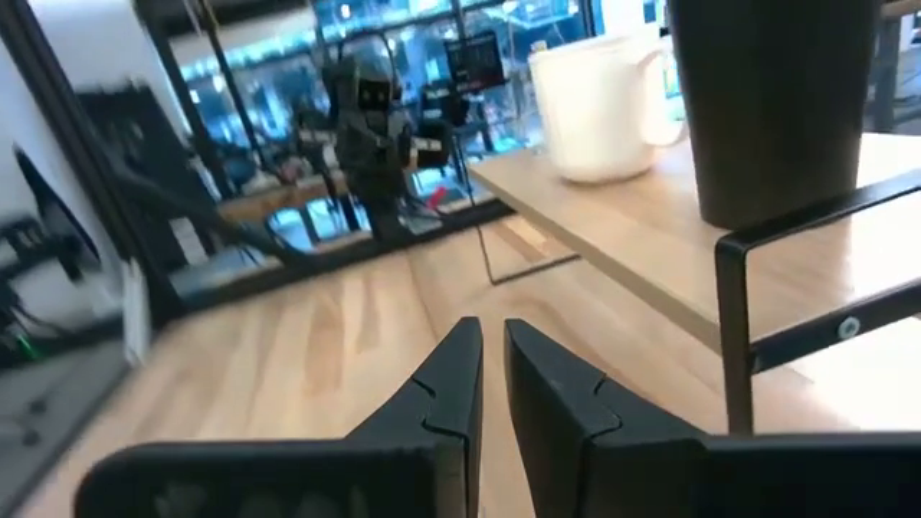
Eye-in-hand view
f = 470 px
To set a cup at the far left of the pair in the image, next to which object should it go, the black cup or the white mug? the white mug
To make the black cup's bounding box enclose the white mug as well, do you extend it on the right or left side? left
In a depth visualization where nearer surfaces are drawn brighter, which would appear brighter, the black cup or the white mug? the black cup
